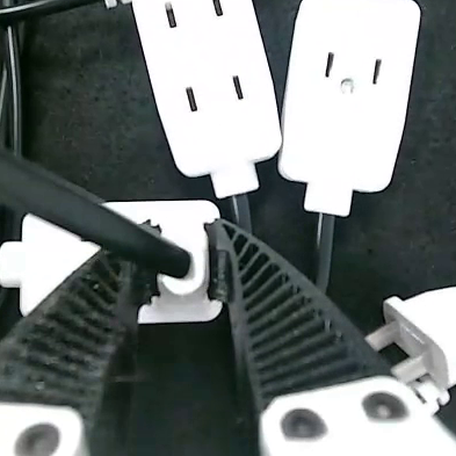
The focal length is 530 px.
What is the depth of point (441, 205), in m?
0.146
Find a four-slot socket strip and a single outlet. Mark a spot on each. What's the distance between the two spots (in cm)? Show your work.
Four-slot socket strip: pixel (207, 84), depth ≈ 12.9 cm
Single outlet: pixel (350, 92), depth ≈ 13.0 cm
Gap across the image ≈ 3.5 cm
Depth gap = 13.0 − 12.9 = 0.1 cm
Distance = √(gap across the image² + depth gap²) = √(3.5² + 0.1²) = 3.5 cm
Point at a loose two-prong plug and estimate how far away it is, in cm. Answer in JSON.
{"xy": [450, 323], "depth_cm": 12.9}
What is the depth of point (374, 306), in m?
0.144
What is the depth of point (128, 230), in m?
0.092
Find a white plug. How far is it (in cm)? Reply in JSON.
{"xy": [40, 253], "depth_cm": 12.1}
